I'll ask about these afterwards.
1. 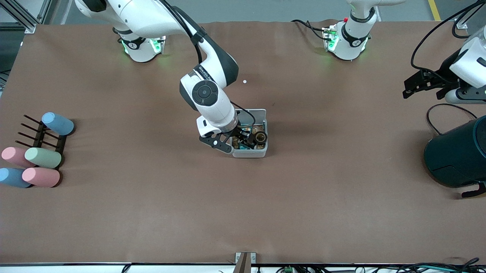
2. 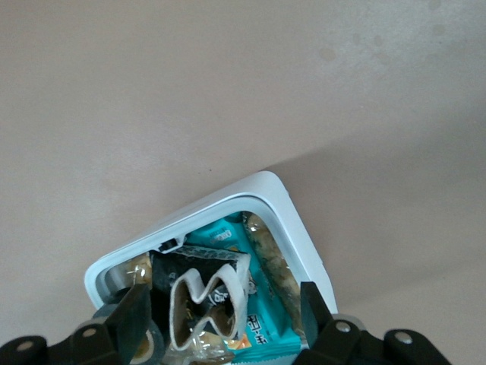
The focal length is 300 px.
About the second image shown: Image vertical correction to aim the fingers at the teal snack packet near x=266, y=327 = Down
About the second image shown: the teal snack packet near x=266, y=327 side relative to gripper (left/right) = Right
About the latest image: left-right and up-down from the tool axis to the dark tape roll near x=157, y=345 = Left 1.9 in; down 2.1 in
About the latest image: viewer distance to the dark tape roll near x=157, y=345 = 7.7 in
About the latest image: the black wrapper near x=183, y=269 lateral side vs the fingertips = Left
